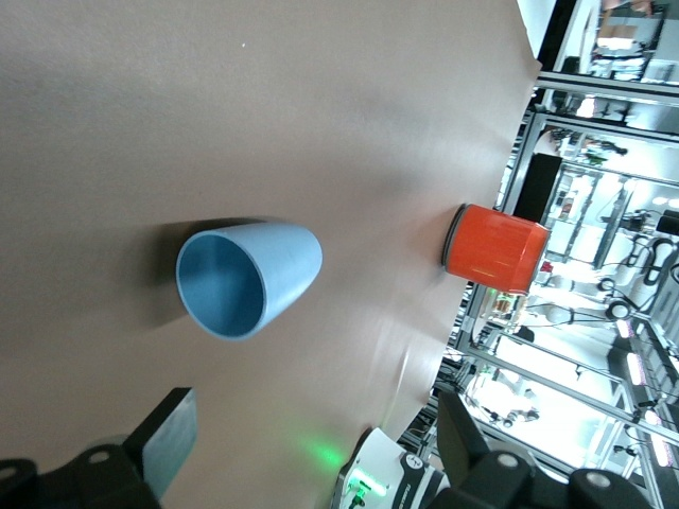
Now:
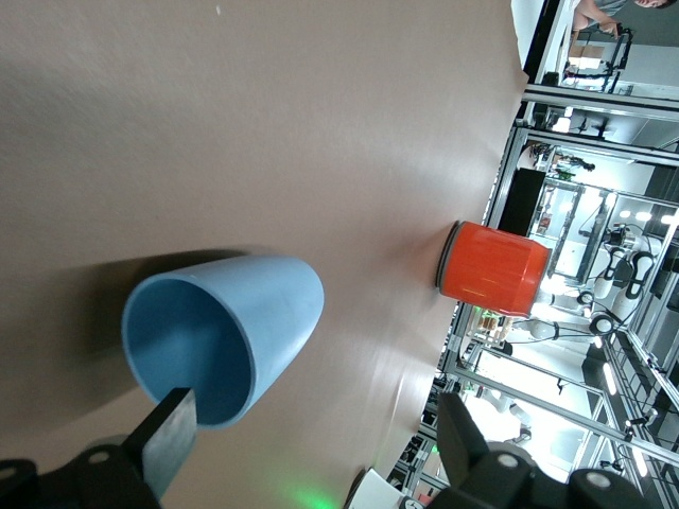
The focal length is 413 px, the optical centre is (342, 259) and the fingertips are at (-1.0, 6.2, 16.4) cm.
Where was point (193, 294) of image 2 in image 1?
[226, 249]
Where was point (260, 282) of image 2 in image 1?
[273, 241]
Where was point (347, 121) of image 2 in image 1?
[347, 117]
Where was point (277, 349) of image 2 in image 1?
[282, 288]
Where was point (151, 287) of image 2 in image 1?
[197, 240]
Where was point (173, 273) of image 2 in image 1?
[212, 231]
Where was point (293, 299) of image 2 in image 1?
[296, 255]
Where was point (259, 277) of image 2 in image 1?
[272, 237]
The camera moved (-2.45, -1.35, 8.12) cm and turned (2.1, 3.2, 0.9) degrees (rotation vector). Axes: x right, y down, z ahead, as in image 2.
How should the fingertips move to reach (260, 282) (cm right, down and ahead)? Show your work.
In image 1: (273, 241)
Lens distortion: small
Without the rotation = (273, 241) rotated by (-2.1, -3.2, -0.9) degrees = (249, 257)
Shift in y = 257 - 282 = -25 px
Pixels from centre = 257 - 259 = -2 px
Depth = (focal length * move down - pixels from centre * move ahead) / shift = (413 * (-1.35) - (-2) * 8.12) / (-25) = (-557.55 - (-16.24)) / (-25) = -541.31 / (-25) = 21.7 cm
Right of the camera = (x - centre x) * depth / focal length = (260 - 342) * 21.7 / 413 = -4.3 cm
Down from the camera = (y - centre y) * depth / focal length = (282 - 259) * 21.7 / 413 = 1.2 cm
From the fingertips = (right, down, depth) - fingertips = (-4.3, 1.2, 21.7) - (-1.0, 6.2, 16.4) = (-3.3, -5.0, 5.3) cm
Between the fingers? no
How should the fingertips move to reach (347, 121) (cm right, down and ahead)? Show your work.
In image 1: (347, 117)
Lens distortion: small
Without the rotation = (347, 117) rotated by (-2.1, -3.2, -0.9) degrees = (322, 134)
Shift in x = 322 - 347 = -25 px
Pixels from centre = 322 - 342 = -20 px
Depth = (focal length * move right - pixels from centre * move ahead) / shift = (413 * (-2.45) - (-20) * 8.12) / (-25) = (-1011.85 - (-162.4)) / (-25) = -849.45 / (-25) = 34.0 cm
Right of the camera = (x - centre x) * depth / focal length = (347 - 342) * 34.0 / 413 = 0.4 cm
Down from the camera = (y - centre y) * depth / focal length = (121 - 259) * 34.0 / 413 = -11.4 cm
From the fingertips = (right, down, depth) - fingertips = (0.4, -11.4, 34.0) - (-1.0, 6.2, 16.4) = (1.4, -17.6, 17.6) cm
Between the fingers? no
